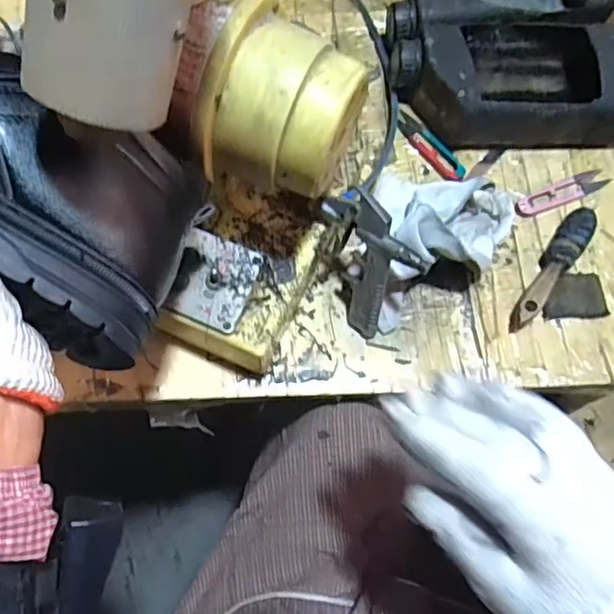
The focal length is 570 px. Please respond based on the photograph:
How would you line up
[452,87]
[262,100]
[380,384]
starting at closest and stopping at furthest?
[262,100] < [380,384] < [452,87]

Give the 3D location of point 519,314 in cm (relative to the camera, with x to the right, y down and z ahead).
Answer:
(18.3, 0.8, 50.8)

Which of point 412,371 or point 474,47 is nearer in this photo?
point 412,371

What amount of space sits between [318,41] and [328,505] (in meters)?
0.331

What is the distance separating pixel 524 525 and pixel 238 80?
0.287 meters

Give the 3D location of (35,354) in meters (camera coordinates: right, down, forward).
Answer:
(-0.127, 0.022, 0.256)

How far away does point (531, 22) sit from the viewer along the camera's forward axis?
23.69 inches

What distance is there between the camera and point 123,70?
0.764 feet

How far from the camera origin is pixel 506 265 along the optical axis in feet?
1.786

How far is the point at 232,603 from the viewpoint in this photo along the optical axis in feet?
1.354

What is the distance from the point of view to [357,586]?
17.33 inches

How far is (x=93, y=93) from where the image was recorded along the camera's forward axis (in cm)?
23.2

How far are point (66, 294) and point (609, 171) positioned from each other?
543mm

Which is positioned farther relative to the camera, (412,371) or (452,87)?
(452,87)

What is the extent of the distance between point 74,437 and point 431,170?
66.7 cm

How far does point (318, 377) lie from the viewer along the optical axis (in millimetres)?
484

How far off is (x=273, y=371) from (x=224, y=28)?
26.2 cm

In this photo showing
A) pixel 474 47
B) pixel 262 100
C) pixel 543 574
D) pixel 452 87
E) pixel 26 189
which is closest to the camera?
pixel 543 574

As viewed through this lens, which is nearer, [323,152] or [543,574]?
[543,574]

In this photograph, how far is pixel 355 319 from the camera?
0.498 meters

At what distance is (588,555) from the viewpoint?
253 millimetres

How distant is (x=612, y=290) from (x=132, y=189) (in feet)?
1.438

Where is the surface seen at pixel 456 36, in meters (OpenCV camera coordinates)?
(0.145, -0.263, 0.585)
